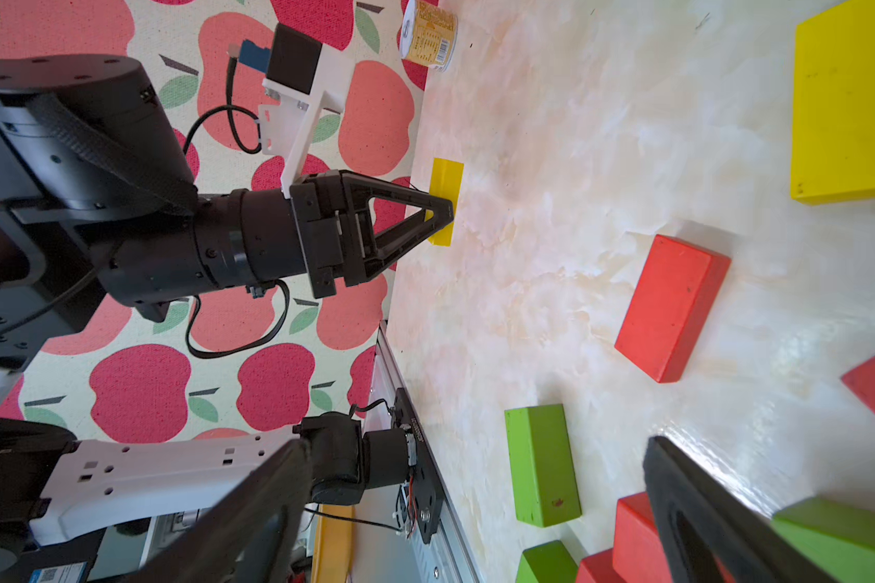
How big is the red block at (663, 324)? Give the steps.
Physical size ≈ 6.0 cm
Edge pixels: (646, 372), (694, 245)
Apparent size = √((694 − 646)² + (372 − 245)²) = 136 px
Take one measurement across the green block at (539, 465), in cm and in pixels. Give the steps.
Physical size ≈ 3.9 cm
Edge pixels: (511, 470), (572, 461)
Apparent size = √((572 − 511)² + (470 − 461)²) = 62 px
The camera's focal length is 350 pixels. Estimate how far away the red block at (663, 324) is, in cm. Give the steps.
Distance from the camera = focal length × physical size ÷ apparent size = 350 × 6.0 ÷ 136 = 15.4 cm
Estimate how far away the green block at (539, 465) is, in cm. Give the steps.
Distance from the camera = focal length × physical size ÷ apparent size = 350 × 3.9 ÷ 62 = 22.0 cm
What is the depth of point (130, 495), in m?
0.30
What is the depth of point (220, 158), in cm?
58.9
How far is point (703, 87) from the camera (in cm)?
17.2
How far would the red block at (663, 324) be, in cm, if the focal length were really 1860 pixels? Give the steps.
Distance from the camera = focal length × physical size ÷ apparent size = 1860 × 6.0 ÷ 136 = 82.1 cm
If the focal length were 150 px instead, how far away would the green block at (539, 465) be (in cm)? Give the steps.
Distance from the camera = focal length × physical size ÷ apparent size = 150 × 3.9 ÷ 62 = 9.4 cm
